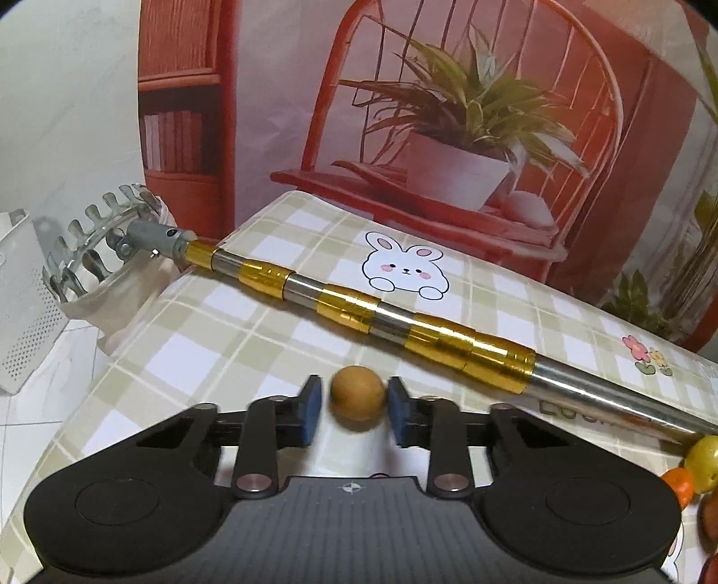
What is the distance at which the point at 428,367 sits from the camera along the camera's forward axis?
0.198 metres

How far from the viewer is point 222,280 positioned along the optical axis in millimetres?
225

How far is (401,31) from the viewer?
0.302 metres

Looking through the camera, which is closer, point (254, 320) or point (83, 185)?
point (254, 320)

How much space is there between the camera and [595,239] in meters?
0.417

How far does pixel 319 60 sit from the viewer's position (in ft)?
1.129

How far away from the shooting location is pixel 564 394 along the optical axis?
6.90 inches

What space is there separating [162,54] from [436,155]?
442mm

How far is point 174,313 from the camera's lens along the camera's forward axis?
19.8 cm

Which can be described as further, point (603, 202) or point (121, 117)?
point (121, 117)

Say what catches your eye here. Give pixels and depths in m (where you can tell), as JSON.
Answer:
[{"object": "checked tablecloth", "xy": [215, 333], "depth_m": 0.192}, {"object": "white perforated basket", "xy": [22, 306]}, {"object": "small round brown fruit", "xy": [357, 399], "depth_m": 0.150}, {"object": "long telescopic fruit-picker pole", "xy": [359, 310], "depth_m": 0.199}]

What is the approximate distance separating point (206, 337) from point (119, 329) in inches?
5.51

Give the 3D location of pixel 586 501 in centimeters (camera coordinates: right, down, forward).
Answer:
(4.6, 3.9, 4.5)

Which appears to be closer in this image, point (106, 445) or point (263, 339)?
point (106, 445)

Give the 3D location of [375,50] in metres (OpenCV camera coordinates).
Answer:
(0.029, -0.311, 0.325)

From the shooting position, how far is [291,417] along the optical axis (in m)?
0.103

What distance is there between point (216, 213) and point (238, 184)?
71 millimetres

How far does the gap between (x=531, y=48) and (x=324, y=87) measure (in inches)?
10.76
